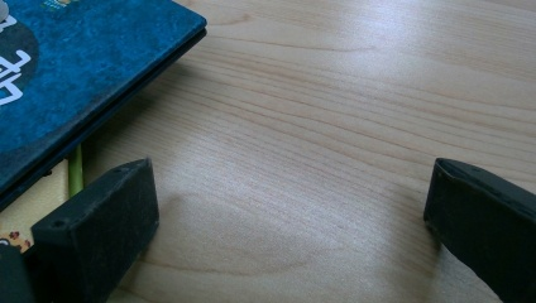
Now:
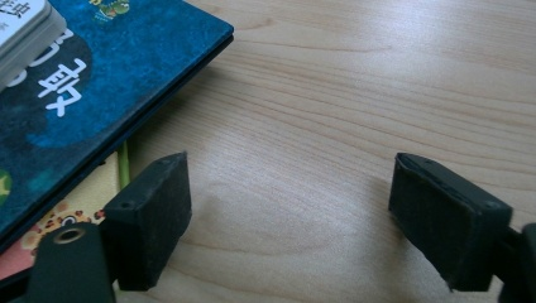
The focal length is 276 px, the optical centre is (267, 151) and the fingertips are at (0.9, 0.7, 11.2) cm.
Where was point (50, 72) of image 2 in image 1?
out of view
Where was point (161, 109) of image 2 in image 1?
[122, 110]
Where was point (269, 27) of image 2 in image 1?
[247, 23]
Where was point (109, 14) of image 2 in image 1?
[62, 1]
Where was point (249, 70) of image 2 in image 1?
[224, 68]
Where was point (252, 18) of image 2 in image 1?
[228, 13]
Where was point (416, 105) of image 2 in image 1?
[401, 108]
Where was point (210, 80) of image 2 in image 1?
[180, 78]
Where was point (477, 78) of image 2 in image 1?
[460, 81]
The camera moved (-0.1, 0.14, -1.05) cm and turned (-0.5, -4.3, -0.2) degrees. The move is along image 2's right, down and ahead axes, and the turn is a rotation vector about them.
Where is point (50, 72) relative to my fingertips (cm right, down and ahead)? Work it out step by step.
In image 1: out of view, so can't triangulate
Depth ~ 10.7 cm
Right of the camera = (x - centre x) * depth / focal length = (50 - 267) * 10.7 / 276 = -8.4 cm
Down from the camera = (y - centre y) * depth / focal length = (72 - 151) * 10.7 / 276 = -3.1 cm
From the fingertips = (right, down, depth) - fingertips = (-8.4, -3.1, 10.7) - (0.9, 0.7, 11.2) = (-9.3, -3.8, -0.5) cm
Between the fingers? no
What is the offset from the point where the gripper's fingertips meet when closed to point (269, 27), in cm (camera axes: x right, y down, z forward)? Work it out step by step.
In image 1: (247, 23)
Lens distortion: small
With the camera's turn undone = (247, 23) rotated by (0.5, 4.3, 0.2) degrees = (268, 20)
Shift in y = 20 - 27 = -7 px, too small to triangulate
Depth ~ 15.1 cm
Right of the camera = (x - centre x) * depth / focal length = (269 - 267) * 15.1 / 276 = 0.1 cm
Down from the camera = (y - centre y) * depth / focal length = (27 - 151) * 15.1 / 276 = -6.8 cm
From the fingertips = (right, down, depth) - fingertips = (0.1, -6.8, 15.1) - (0.9, 0.7, 11.2) = (-0.8, -7.5, 3.9) cm
Between the fingers? no
